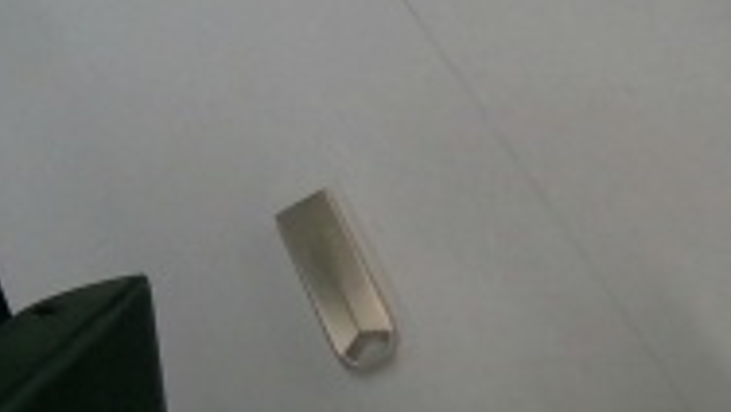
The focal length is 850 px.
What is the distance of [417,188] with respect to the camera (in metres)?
0.175

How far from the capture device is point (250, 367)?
17.2 centimetres

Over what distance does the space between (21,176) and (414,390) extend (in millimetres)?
105

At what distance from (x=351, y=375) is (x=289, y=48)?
7.6cm

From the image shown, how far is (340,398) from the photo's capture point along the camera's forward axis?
0.164 m

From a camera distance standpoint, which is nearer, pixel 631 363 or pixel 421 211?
pixel 631 363

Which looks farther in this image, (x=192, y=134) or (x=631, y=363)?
(x=192, y=134)

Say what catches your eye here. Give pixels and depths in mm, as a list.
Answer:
- clip (340, 281): 168 mm

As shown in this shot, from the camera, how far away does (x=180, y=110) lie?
0.199 metres

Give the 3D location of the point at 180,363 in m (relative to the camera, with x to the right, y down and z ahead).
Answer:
(-0.037, 0.032, 0.177)

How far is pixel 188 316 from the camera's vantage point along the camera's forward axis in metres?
0.180

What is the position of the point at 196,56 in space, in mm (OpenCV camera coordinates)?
(-37, -34, 203)

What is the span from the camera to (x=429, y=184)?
0.573 ft

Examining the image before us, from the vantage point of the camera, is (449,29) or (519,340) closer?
(519,340)

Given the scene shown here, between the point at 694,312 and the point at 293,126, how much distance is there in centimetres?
9.3

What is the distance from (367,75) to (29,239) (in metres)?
0.082

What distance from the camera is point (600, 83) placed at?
0.171 m

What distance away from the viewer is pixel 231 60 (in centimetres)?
20.0
